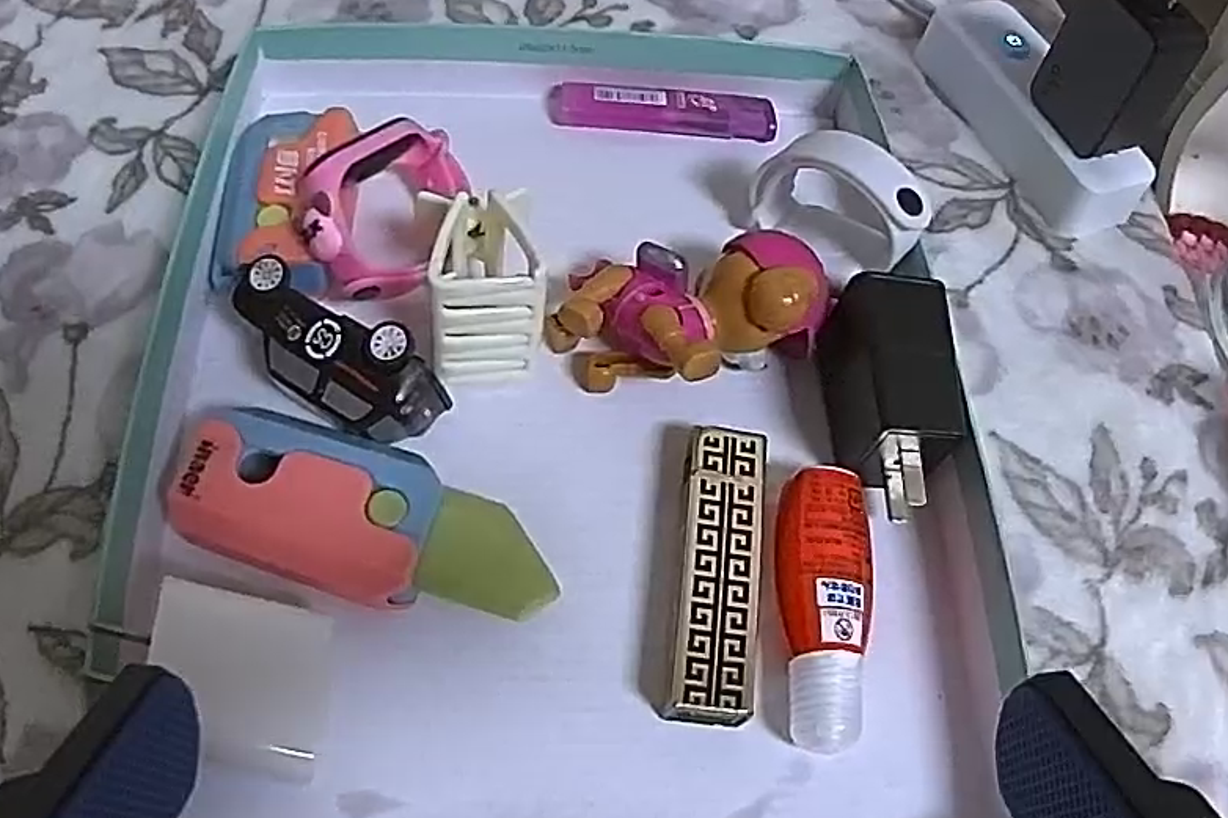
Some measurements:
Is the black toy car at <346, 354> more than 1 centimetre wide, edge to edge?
Yes.
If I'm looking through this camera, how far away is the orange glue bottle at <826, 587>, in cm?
23.8 centimetres.
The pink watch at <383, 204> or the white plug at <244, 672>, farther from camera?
The pink watch.
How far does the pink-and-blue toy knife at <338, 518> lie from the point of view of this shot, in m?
0.236 metres.
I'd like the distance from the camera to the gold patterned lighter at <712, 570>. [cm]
24.3 centimetres.
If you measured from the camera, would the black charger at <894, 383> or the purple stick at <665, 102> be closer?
The black charger.
